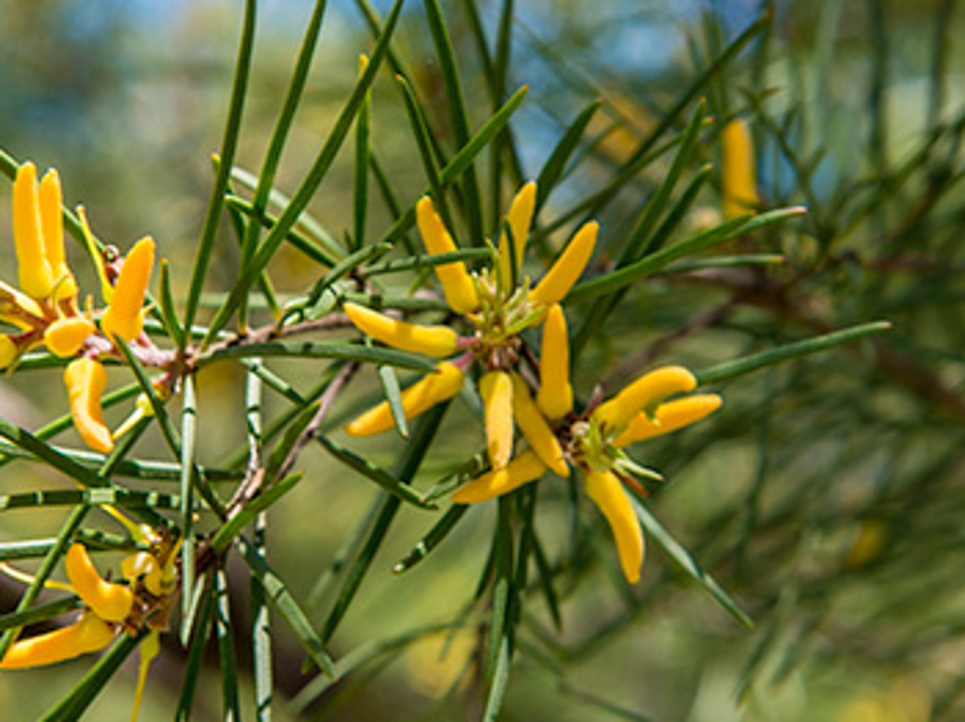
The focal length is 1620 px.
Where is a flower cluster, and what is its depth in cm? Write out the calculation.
Location: (547, 384)
Edges: (417, 205), (641, 577)
Size in pixels = sqrt((641 - 417)^2 + (577 - 205)^2) = 434 px
Actual size ≈ 4.0 cm
Distance = focal length * actual size / size in pixels = 1620 * 4.0 / 434 = 14.9 cm
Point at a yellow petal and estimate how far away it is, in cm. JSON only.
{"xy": [53, 646], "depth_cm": 14.1}
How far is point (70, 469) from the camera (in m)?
0.14
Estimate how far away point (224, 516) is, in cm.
14.8
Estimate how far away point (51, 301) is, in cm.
14.3
